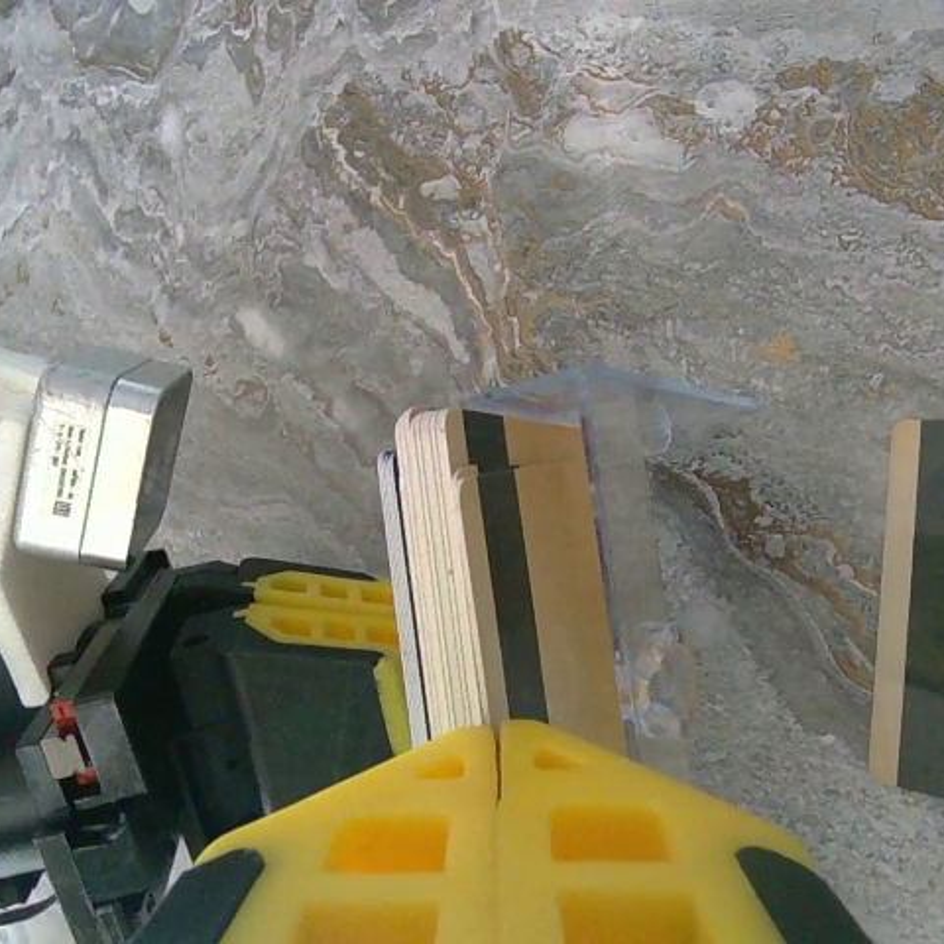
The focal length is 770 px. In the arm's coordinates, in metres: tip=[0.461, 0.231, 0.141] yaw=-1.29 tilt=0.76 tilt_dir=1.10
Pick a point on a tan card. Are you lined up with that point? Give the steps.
Tan card: at (557, 590)
Going straight down, the gripper lands at: (597, 714)
Error right in the picture ≈ -0.005 m
Error up in the picture ≈ 0.019 m
Picture right, in the arm's axes = (cos(yaw), sin(yaw)) = (cos(-1.29), sin(-1.29)) = (0.277, -0.961)
Picture up, in the arm's axes = (-sin(yaw), cos(yaw)) = (0.961, 0.277)
Move = error right * picture right + error up * picture up = -0.005 * (0.277, -0.961) + 0.019 * (0.961, 0.277) = (0.017, 0.010) m
Goal = tip + move = (0.461, 0.231) + (0.017, 0.010) = (0.478, 0.241) m
Length of the move = sqrt(0.017^2 + 0.010^2) = 0.01972 m
Lined up (within 0.02 m)? 0.01972 < 0.02, so yes
